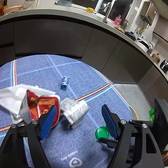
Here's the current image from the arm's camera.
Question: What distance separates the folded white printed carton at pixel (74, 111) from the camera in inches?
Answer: 4.6

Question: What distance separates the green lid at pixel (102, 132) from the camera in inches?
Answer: 6.3

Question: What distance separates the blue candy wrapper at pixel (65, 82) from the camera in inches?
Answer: 8.4

